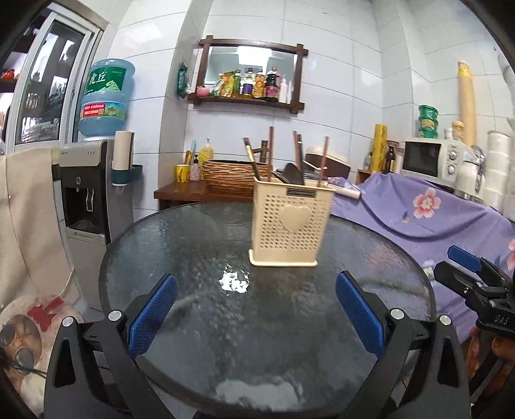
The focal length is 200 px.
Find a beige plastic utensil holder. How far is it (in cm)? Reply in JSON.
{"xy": [290, 216], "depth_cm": 33.0}
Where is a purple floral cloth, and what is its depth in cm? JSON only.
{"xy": [421, 217], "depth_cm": 66.9}
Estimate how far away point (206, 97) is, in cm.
106.7
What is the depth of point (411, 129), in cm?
92.0
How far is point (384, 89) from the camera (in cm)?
111.0
